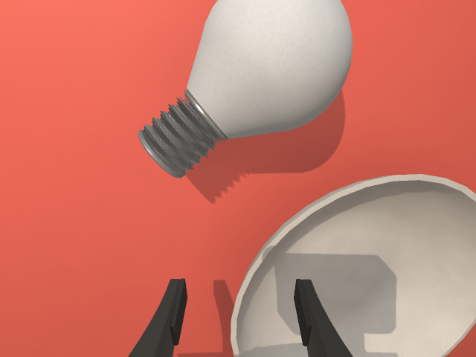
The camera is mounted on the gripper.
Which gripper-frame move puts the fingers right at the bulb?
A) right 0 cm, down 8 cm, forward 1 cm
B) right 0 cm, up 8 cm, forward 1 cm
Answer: B
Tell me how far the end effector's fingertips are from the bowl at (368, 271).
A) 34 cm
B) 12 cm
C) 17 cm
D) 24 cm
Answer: B
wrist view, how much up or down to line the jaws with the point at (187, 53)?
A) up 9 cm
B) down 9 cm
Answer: A
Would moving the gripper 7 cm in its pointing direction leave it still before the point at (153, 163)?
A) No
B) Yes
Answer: A
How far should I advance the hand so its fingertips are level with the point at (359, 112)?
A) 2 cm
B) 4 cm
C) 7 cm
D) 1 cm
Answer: C
